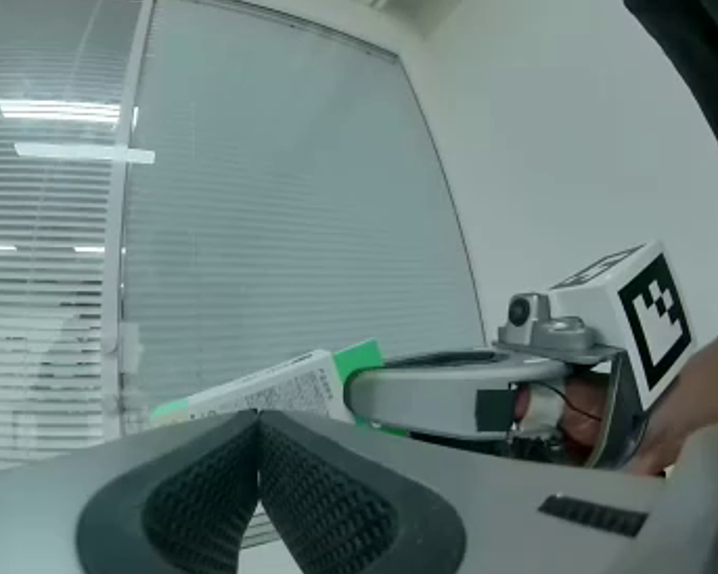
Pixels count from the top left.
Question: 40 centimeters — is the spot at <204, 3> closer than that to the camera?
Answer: nope

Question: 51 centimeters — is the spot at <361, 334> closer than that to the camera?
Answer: nope

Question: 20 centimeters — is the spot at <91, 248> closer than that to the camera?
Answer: nope

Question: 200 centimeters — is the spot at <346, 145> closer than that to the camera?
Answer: yep

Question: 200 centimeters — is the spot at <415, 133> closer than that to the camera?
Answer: yep

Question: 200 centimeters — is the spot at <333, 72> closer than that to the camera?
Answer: yep

